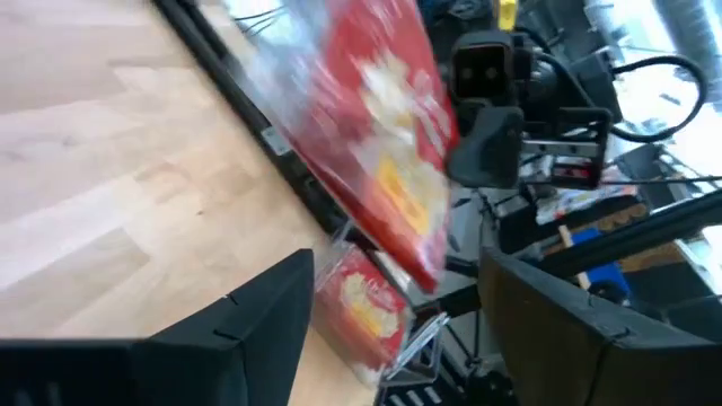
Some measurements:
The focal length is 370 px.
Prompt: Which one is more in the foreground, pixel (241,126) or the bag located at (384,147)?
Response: The bag located at (384,147) sits closer.

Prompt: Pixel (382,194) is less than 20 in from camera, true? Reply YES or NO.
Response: YES

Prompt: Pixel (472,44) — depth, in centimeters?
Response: 26.9 cm.

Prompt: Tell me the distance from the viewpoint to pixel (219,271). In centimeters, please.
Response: I'd estimate 44.8 cm.

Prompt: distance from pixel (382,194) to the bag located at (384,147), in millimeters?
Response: Roughly 22 mm.

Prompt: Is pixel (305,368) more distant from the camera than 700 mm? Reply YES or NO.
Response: NO

